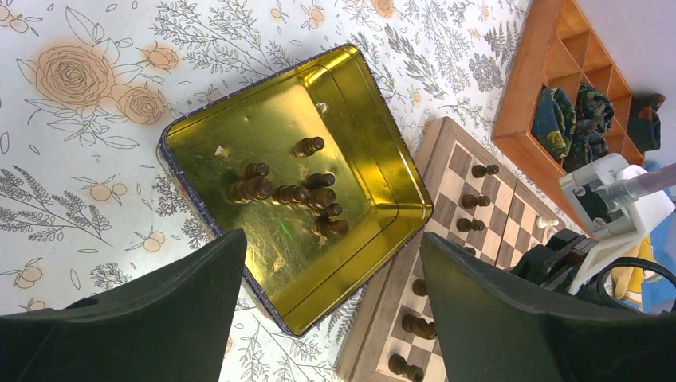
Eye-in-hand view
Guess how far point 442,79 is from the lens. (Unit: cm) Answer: about 40.7 cm
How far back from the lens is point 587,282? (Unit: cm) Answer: about 21.7 cm
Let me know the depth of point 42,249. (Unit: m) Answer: about 0.209 m
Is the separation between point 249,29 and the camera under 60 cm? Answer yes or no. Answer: yes
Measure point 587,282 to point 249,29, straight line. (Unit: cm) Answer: about 31.2 cm
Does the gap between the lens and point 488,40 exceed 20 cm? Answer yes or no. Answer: yes
